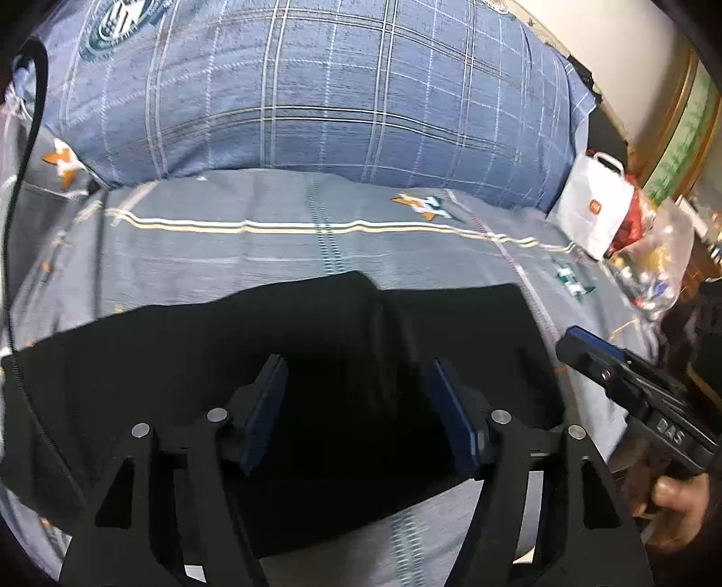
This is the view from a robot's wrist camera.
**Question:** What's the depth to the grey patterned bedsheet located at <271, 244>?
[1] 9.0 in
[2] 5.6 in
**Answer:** [1] 9.0 in

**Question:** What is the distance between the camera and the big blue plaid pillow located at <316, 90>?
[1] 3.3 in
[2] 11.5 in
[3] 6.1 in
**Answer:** [2] 11.5 in

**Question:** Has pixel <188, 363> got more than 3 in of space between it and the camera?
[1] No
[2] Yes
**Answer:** [2] Yes

